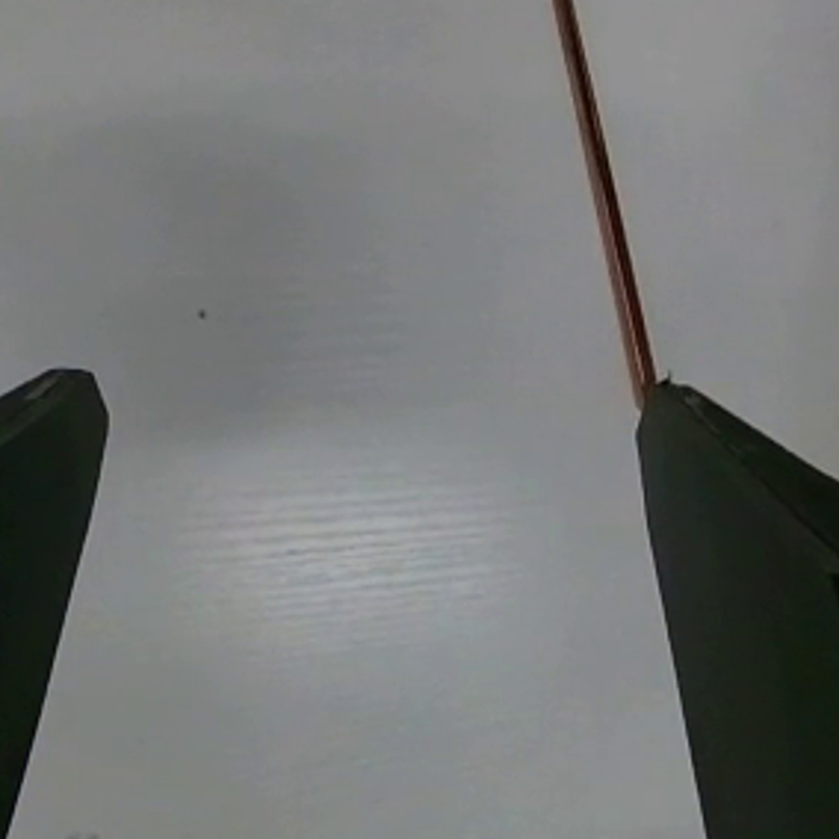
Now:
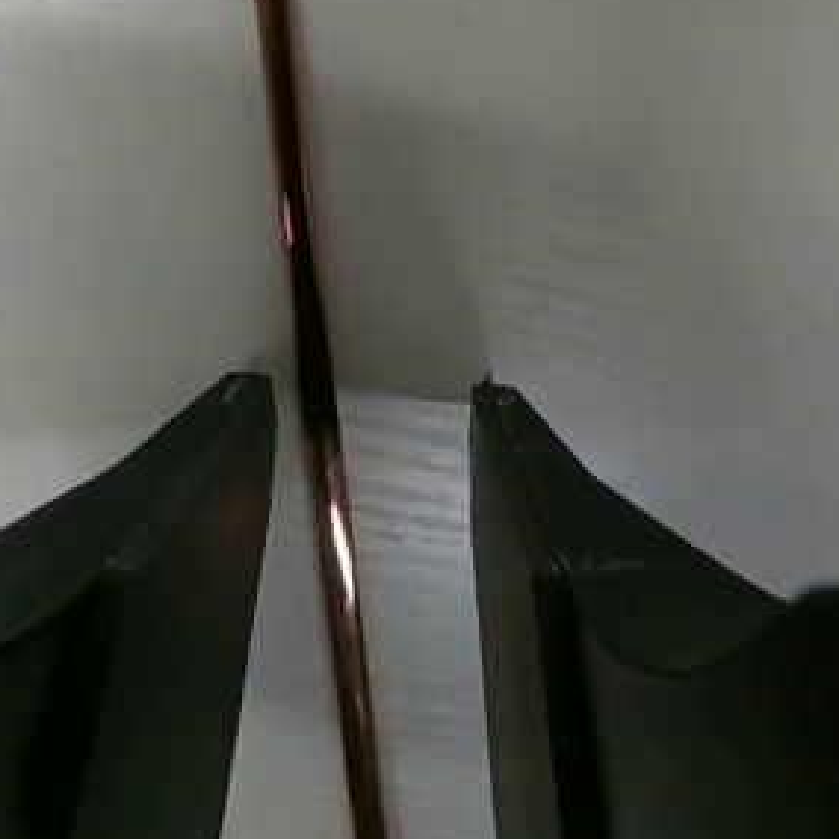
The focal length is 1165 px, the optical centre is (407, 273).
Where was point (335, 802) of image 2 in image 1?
[599, 222]
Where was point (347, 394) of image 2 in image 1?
[576, 6]
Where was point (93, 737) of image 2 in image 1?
on the gripper
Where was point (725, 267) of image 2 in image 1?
out of view
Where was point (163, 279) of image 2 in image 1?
out of view
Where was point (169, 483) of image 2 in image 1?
on the gripper
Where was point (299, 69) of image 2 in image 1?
out of view
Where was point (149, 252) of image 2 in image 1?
out of view
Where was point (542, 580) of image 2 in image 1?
on the gripper
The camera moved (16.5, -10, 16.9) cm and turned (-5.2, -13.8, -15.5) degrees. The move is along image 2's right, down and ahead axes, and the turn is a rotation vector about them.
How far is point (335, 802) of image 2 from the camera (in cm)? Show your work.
Match in image 1: (599, 222)
Lens distortion: small
Corrected for the turn = (599, 222) rotated by (5.2, 13.8, 15.5) degrees = (927, 206)
Shift in y = 206 - 802 = -596 px
Pixels from centre = 206 - 273 = -67 px
Depth = (focal length · move down - pixels from centre · move ahead) / shift = (1165 · (-10) - (-67) · 16.9) / (-596) = (-11650 - (-1132.3)) / (-596) = -10517.7 / (-596) = 17.6 cm
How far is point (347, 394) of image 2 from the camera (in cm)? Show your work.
Match in image 1: (576, 6)
Lens distortion: small
Corrected for the turn = (576, 6) rotated by (5.2, 13.8, 15.5) degrees = (974, -31)
Shift in x = 974 - 347 = 627 px
Pixels from centre = 974 - 407 = 567 px
Depth = (focal length · move right - pixels from centre · move ahead) / shift = (1165 · 16.5 - 567 · 16.9) / 627 = (19222.5 - 9582.3) / 627 = 9640.2 / 627 = 15.4 cm
